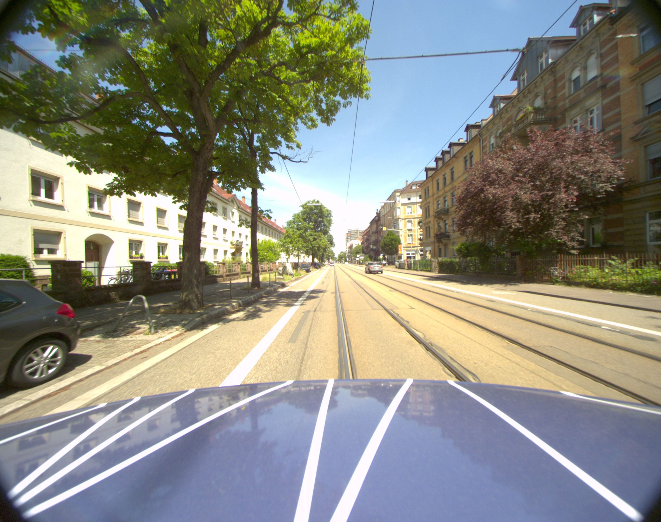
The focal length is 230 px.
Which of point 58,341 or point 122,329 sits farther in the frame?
point 122,329

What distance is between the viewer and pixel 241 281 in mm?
20031

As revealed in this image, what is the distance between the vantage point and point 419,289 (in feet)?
42.2

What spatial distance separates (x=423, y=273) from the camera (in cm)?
2718

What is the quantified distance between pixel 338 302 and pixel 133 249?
56.6 feet

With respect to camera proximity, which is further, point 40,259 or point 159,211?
point 159,211

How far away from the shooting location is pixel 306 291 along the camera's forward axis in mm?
13721

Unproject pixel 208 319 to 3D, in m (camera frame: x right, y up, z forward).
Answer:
(-3.68, -1.66, 6.96)

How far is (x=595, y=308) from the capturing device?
741cm

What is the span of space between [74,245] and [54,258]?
3.62 ft

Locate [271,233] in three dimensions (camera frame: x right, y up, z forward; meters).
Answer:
(-14.34, 7.07, 55.10)

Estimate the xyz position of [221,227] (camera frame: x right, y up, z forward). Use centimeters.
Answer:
(-1460, 473, 3080)

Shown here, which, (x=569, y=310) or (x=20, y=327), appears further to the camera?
(x=569, y=310)

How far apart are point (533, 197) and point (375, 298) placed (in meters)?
9.46

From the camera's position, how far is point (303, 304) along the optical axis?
948cm

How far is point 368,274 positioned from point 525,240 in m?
18.1

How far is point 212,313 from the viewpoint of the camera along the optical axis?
24.9 feet

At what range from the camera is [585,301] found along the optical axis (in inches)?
321

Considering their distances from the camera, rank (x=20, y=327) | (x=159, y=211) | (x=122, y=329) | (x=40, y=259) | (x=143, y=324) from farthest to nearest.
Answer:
1. (x=159, y=211)
2. (x=40, y=259)
3. (x=122, y=329)
4. (x=143, y=324)
5. (x=20, y=327)

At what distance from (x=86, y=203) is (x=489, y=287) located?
2436 centimetres

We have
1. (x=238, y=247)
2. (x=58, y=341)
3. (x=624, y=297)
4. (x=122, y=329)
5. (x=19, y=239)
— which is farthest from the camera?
(x=238, y=247)

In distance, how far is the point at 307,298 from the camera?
1115cm

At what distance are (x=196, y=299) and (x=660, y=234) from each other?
2429 cm
